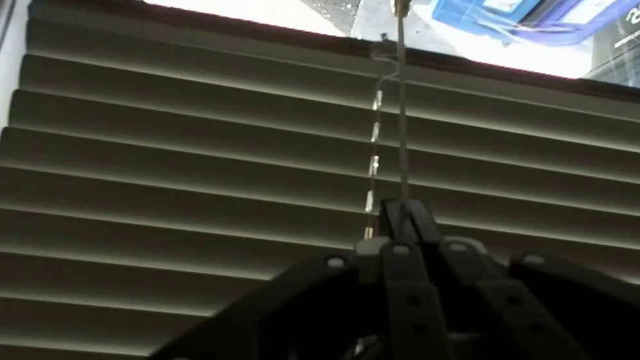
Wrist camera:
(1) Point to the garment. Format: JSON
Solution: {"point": null}
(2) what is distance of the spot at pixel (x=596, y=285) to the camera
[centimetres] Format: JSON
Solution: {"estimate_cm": 11}
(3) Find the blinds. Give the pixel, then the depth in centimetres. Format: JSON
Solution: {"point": [165, 183], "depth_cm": 23}
